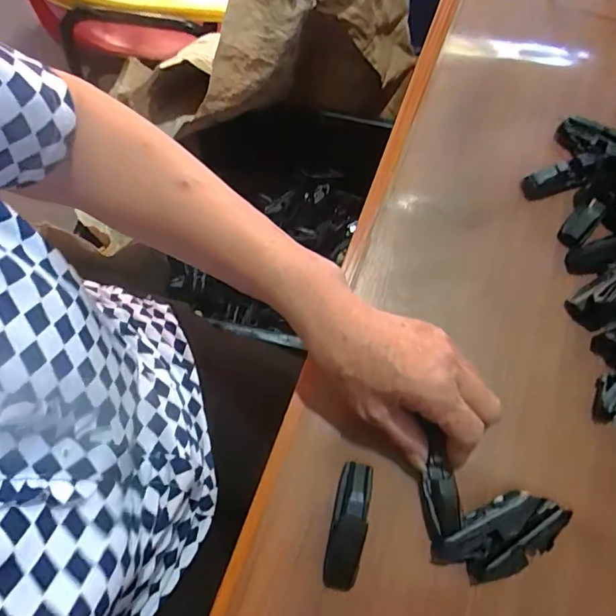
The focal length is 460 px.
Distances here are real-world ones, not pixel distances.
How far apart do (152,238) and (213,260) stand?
0.054 metres

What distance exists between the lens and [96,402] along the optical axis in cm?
28.3

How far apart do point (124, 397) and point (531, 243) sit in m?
0.337

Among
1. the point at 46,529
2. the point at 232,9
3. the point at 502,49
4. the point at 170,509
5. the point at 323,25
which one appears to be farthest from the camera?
the point at 323,25

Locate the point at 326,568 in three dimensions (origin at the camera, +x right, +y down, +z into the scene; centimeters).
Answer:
(1.2, 16.6, 29.6)

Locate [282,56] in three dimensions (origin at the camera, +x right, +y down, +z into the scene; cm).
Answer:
(-3.2, -32.3, 59.6)

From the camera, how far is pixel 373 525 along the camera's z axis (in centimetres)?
31.1

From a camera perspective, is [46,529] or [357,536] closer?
[46,529]

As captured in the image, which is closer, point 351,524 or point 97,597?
point 97,597

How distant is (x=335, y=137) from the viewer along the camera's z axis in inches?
32.16

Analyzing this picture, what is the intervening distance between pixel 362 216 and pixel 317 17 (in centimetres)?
40.9

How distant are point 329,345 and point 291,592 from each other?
0.548ft

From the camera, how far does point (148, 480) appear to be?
33.0 cm

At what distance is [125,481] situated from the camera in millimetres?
289

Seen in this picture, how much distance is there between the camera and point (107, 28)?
2.482 feet

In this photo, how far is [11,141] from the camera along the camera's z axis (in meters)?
0.256

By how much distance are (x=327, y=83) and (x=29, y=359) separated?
73.2cm

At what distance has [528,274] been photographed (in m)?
0.378

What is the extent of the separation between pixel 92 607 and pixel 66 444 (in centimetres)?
8.4

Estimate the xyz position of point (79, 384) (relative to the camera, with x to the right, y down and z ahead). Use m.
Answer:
(-0.134, 0.045, 0.273)

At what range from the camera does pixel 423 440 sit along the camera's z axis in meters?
0.301

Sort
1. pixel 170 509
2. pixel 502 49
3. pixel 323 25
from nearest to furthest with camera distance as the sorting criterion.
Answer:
pixel 170 509 < pixel 502 49 < pixel 323 25
